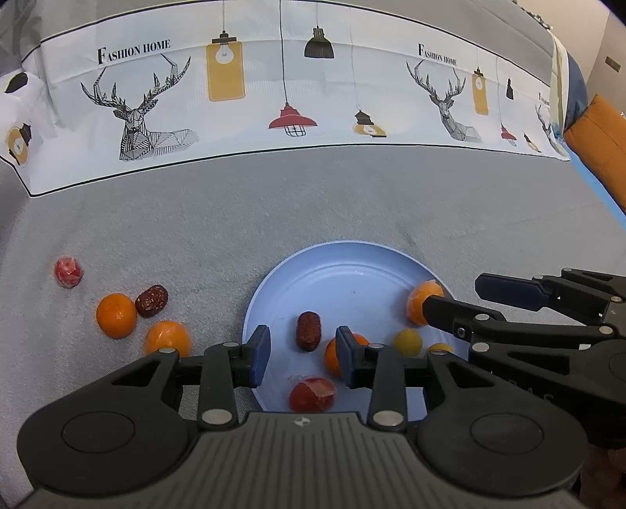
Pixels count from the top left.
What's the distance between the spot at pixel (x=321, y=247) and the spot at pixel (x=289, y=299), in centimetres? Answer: about 5.6 centimetres
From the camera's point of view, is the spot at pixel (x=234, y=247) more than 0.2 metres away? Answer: yep
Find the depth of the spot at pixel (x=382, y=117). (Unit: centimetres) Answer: about 49.0 centimetres
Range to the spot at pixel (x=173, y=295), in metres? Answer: about 0.246 metres
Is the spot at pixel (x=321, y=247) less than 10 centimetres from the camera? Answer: nope
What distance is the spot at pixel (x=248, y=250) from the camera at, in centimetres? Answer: about 28.7 centimetres
